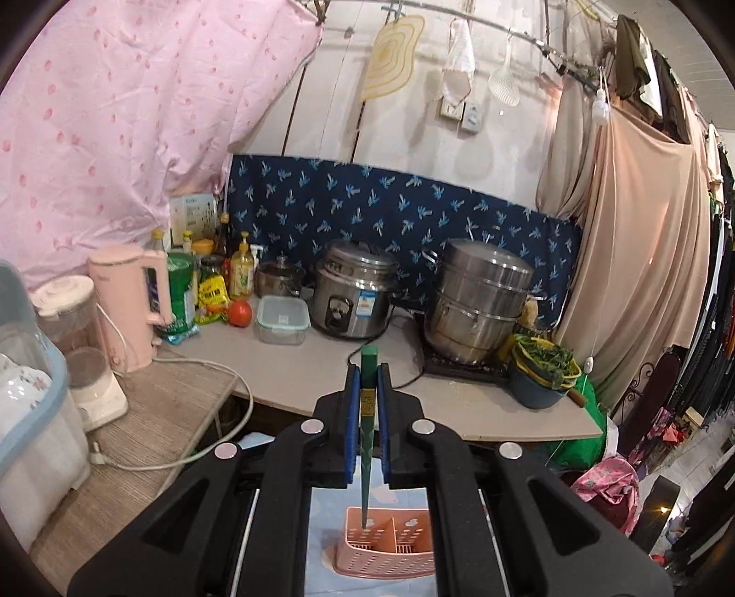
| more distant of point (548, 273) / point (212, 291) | point (548, 273) |
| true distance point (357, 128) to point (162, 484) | 1211 mm |
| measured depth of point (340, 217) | 1001 mm |
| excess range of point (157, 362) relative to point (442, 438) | 424 mm |
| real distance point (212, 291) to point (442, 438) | 886 mm |
